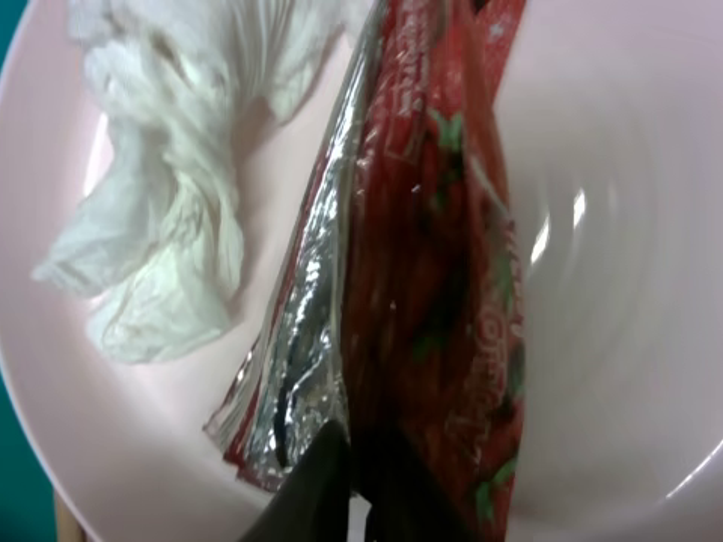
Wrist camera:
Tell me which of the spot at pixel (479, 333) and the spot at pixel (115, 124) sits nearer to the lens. the spot at pixel (479, 333)
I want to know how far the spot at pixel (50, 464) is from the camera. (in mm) 103 mm
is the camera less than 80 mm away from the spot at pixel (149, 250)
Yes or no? no
